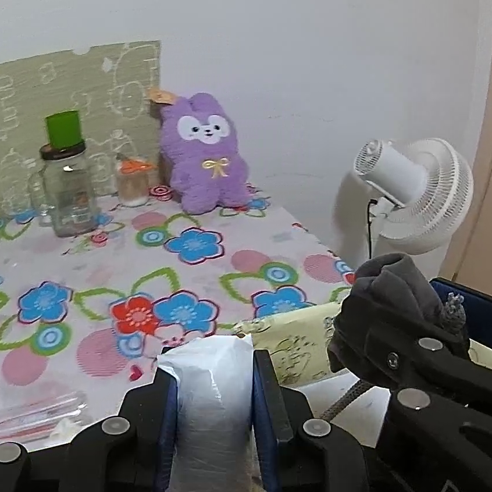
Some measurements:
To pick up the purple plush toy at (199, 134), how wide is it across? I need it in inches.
4.5 inches
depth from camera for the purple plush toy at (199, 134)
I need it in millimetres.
562 millimetres
